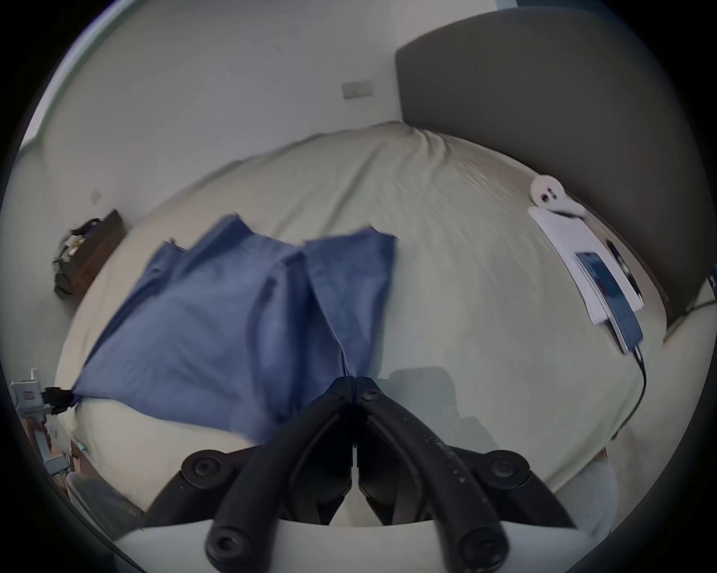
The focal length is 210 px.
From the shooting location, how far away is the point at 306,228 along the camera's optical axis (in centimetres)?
30.8

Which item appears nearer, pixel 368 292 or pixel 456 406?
pixel 456 406

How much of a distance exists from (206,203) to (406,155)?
0.664 meters

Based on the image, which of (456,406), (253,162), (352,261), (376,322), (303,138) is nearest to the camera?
(456,406)

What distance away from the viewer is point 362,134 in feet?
2.738

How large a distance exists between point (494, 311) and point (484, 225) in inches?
5.61

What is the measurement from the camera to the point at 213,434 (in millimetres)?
129

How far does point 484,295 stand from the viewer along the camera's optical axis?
0.182m

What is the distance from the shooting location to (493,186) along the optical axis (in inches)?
12.86

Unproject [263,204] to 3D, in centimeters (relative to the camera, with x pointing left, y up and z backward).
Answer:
(20.9, 18.3, -41.4)

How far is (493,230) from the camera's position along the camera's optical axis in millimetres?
241

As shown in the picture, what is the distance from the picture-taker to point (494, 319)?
16.4 centimetres

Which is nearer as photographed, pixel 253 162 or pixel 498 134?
pixel 498 134

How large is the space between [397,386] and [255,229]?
33.7cm

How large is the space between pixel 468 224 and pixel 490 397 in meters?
0.219

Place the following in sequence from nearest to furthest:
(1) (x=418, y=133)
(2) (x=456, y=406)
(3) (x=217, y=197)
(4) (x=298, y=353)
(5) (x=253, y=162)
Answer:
(2) (x=456, y=406)
(4) (x=298, y=353)
(3) (x=217, y=197)
(1) (x=418, y=133)
(5) (x=253, y=162)

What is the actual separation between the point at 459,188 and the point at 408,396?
35.6 centimetres

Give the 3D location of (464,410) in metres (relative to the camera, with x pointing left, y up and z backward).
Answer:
(-0.076, -0.088, -0.123)

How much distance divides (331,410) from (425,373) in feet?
0.317

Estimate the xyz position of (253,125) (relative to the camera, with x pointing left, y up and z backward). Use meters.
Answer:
(0.618, 0.954, -0.909)

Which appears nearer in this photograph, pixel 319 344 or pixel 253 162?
pixel 319 344

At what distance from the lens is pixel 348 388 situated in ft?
0.306

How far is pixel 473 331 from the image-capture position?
162 millimetres
